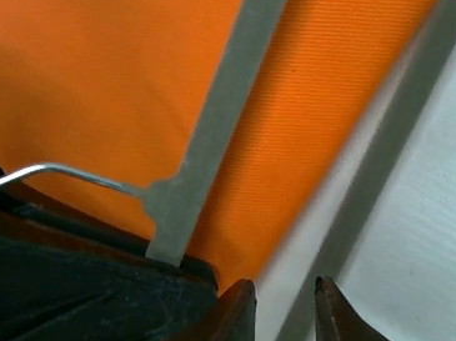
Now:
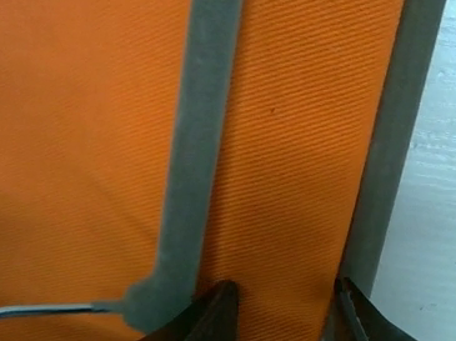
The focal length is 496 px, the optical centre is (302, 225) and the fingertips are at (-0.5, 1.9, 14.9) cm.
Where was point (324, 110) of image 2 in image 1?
[331, 84]
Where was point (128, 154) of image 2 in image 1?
[183, 75]
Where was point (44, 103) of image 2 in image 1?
[132, 19]
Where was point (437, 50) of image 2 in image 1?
[439, 76]
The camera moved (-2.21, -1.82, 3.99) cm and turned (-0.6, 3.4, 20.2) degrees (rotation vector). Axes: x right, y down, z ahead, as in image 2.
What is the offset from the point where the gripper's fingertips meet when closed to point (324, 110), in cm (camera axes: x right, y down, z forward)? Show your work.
Same point in image 1: (331, 84)
Lens distortion: small
With the camera's turn undone = (331, 84) rotated by (0.6, -3.4, -20.2) degrees = (251, 82)
Disparity in x = 251 − 324 = -73 px
Pixels from centre = 251 − 302 = -51 px
Depth = (focal length × move right − pixels from centre × move ahead) ÷ disparity = (496 × (-2.21) − (-51) × 3.99) ÷ (-73) = (-1096.16 − (-203.49)) ÷ (-73) = -892.67 ÷ (-73) = 12.2 cm
Right of the camera = (x − centre x) × depth ÷ focal length = (324 − 302) × 12.2 ÷ 496 = 0.5 cm
Down from the camera = (y − centre y) × depth ÷ focal length = (110 − 225) × 12.2 ÷ 496 = -2.8 cm
From the fingertips = (right, down, depth) − fingertips = (0.5, -2.8, 12.2) − (-0.5, 1.9, 14.9) = (1.0, -4.7, -2.7) cm
Would closing now pinch that exact spot? no
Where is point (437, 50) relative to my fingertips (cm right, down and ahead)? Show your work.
Same point in image 1: (439, 76)
Lens distortion: small
With the camera's turn undone = (439, 76) rotated by (0.6, -3.4, -20.2) degrees = (349, 39)
Disparity in x = 349 − 437 = -88 px
Pixels from centre = 349 − 302 = 47 px
Depth = (focal length × move right − pixels from centre × move ahead) ÷ disparity = (496 × (-2.21) − 47 × 3.99) ÷ (-88) = (-1096.16 − 187.53) ÷ (-88) = -1283.69 ÷ (-88) = 14.6 cm
Right of the camera = (x − centre x) × depth ÷ focal length = (437 − 302) × 14.6 ÷ 496 = 4.0 cm
Down from the camera = (y − centre y) × depth ÷ focal length = (50 − 225) × 14.6 ÷ 496 = -5.2 cm
From the fingertips = (right, down, depth) − fingertips = (4.0, -5.2, 14.6) − (-0.5, 1.9, 14.9) = (4.5, -7.1, -0.3) cm
Would closing now pinch that exact spot? no
